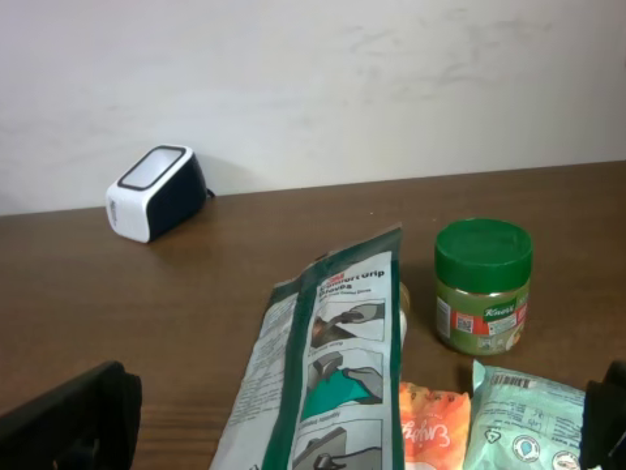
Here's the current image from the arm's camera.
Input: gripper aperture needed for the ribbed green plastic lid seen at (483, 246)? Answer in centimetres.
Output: About 6.1cm.
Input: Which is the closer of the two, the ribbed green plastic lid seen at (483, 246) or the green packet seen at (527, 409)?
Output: Pretty sure it's the green packet.
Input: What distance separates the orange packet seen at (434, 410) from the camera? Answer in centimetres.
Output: Roughly 24.3cm from the viewpoint.
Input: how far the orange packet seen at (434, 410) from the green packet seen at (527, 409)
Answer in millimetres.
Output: That's roughly 50mm.
